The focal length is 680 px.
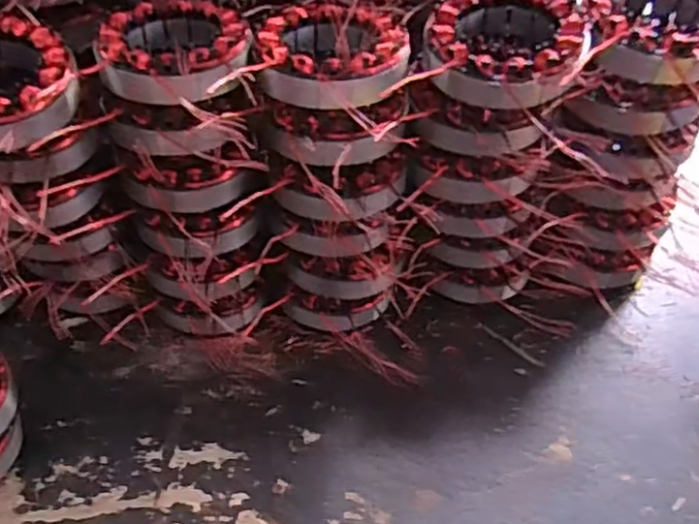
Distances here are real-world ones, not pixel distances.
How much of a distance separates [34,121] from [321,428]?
24.6 centimetres

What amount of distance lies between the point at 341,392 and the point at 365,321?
0.181 feet

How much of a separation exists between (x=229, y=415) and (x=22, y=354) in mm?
160

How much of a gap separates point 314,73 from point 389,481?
240 millimetres

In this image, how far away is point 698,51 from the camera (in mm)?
411

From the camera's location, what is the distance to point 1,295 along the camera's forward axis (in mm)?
459

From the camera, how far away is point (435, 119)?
42.3cm

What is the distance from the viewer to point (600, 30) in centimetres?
42.0

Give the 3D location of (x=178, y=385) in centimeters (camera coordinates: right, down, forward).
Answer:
(-11.9, 8.6, 44.9)

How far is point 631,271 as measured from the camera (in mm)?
531

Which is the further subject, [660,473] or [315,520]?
[660,473]

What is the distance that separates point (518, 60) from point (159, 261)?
24.4 cm

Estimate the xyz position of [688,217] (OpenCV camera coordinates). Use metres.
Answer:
(0.270, -0.029, 0.591)

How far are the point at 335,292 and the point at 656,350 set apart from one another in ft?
0.769

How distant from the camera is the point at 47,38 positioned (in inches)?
15.37

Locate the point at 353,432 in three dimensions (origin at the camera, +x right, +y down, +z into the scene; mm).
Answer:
(1, 114, 433)

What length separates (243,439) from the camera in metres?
0.424

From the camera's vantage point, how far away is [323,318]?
0.473 m

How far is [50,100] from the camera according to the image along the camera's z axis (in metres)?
0.366
